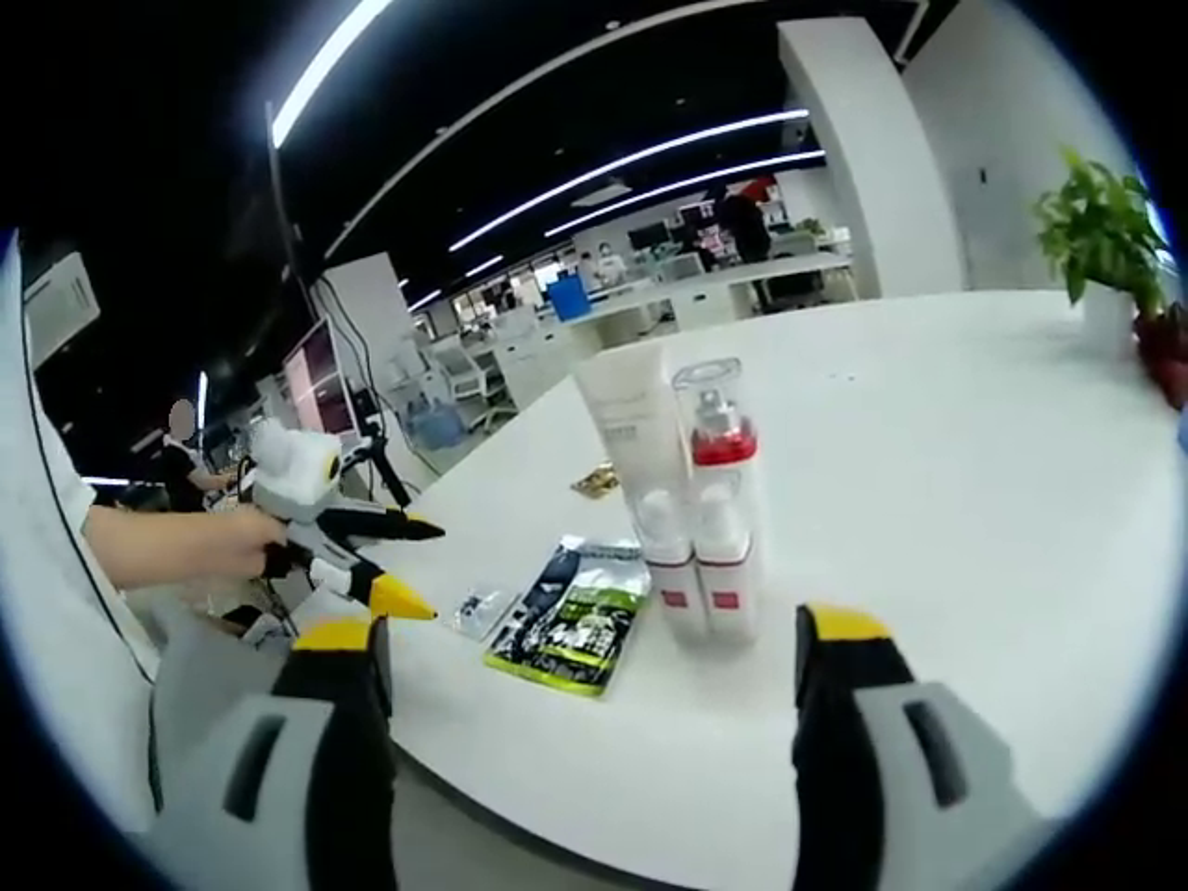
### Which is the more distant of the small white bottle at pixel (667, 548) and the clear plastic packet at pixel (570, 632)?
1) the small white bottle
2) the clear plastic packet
2) the clear plastic packet

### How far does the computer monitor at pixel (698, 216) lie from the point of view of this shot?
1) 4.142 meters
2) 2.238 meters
1) 4.142 meters

